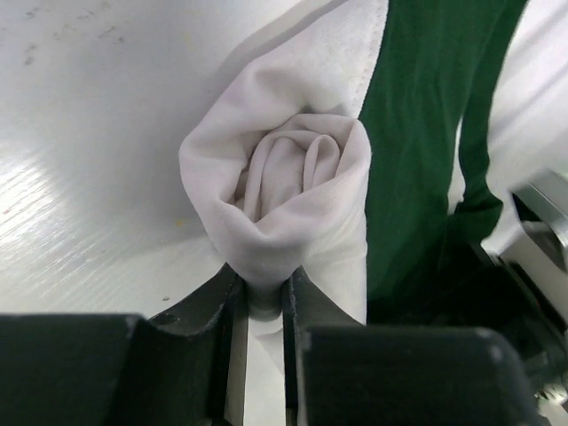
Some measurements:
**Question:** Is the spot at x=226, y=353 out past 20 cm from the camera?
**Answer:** No

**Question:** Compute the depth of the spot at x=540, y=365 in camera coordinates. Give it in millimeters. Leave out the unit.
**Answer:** 171

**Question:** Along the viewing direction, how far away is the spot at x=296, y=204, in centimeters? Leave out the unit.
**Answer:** 12.7

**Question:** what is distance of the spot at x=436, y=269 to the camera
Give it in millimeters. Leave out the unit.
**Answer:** 241

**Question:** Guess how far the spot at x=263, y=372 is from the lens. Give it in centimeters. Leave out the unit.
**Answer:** 25.4

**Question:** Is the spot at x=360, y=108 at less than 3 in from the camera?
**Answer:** No

